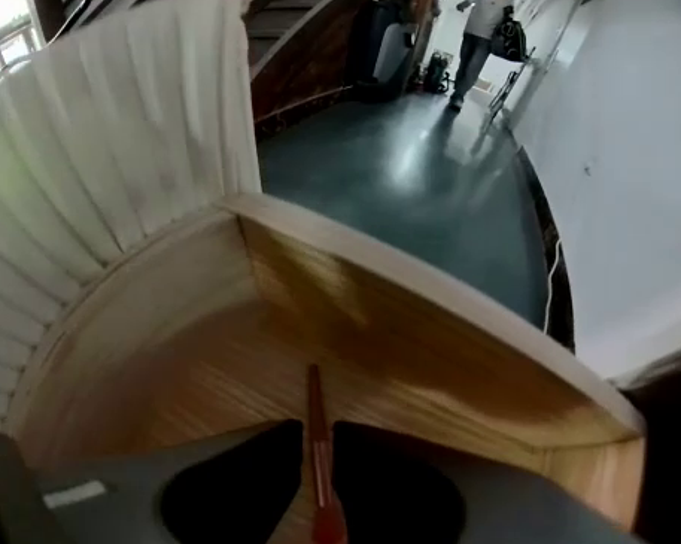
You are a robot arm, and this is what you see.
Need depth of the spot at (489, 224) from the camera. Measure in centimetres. 86.7 centimetres
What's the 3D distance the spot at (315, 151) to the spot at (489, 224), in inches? 30.4 inches
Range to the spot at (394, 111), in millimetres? 1414 millimetres
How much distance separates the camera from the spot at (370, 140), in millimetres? 1050 millimetres
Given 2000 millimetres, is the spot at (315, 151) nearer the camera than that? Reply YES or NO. YES
